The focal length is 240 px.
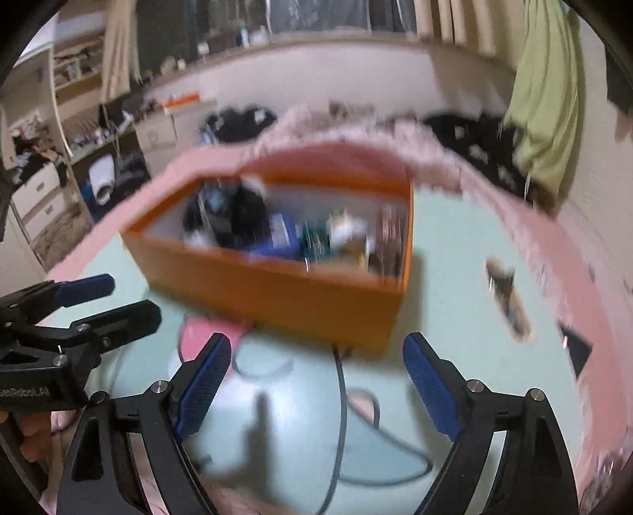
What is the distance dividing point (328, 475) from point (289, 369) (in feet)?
0.241

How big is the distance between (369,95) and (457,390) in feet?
4.443

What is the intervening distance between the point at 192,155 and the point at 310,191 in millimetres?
1229

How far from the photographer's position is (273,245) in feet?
0.709

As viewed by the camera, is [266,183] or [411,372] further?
[266,183]

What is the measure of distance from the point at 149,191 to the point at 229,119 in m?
0.654

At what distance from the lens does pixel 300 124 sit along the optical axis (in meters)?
1.001

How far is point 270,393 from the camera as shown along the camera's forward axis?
5.37 inches

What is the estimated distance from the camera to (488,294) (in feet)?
0.578

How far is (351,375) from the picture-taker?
0.469ft

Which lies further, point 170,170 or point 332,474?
point 170,170

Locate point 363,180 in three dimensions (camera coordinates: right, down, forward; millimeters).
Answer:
(43, -84, 214)

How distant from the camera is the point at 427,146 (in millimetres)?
716

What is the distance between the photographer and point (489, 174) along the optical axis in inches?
30.34

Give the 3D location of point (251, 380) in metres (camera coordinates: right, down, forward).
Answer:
(-0.042, 0.072, 0.143)

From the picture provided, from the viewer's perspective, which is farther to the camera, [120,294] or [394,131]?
[394,131]

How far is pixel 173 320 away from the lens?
182mm
